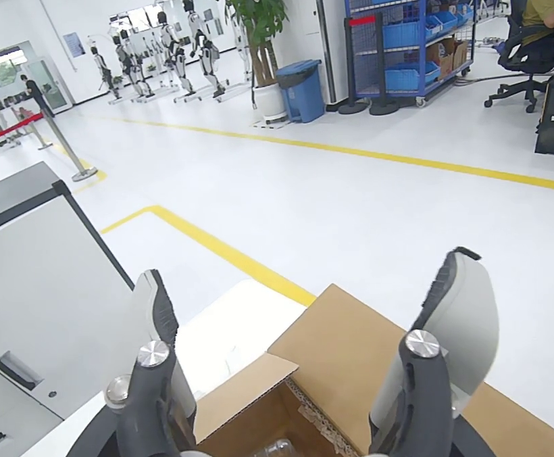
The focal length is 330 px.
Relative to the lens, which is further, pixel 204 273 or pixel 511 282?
pixel 204 273

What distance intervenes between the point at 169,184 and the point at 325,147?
1.369 m

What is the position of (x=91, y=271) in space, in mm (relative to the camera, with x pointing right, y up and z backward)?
(-454, -115, -797)

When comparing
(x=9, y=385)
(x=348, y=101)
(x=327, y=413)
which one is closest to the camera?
(x=327, y=413)

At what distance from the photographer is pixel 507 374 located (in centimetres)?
100.6

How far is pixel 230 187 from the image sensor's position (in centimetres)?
257.4

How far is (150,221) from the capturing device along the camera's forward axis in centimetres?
235.2

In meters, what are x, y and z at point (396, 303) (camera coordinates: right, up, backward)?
(0.495, -0.337, -1.351)

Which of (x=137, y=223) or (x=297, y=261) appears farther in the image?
(x=137, y=223)

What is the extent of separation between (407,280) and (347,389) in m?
1.246

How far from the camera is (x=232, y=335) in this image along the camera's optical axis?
0.630 metres

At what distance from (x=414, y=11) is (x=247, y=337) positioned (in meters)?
3.690

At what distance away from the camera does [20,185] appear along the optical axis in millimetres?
770

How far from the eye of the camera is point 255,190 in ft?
8.045

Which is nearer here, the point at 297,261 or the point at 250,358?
the point at 250,358

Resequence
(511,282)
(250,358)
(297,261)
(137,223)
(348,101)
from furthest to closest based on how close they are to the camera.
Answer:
1. (348,101)
2. (137,223)
3. (297,261)
4. (511,282)
5. (250,358)

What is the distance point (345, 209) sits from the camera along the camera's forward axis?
2013mm

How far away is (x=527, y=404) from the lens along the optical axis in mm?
920

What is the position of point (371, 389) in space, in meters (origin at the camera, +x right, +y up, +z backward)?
(0.087, -0.157, -0.299)

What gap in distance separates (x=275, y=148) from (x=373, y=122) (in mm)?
982

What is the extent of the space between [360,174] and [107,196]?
6.900ft

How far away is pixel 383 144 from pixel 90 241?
7.896 ft

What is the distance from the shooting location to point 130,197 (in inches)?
108.24
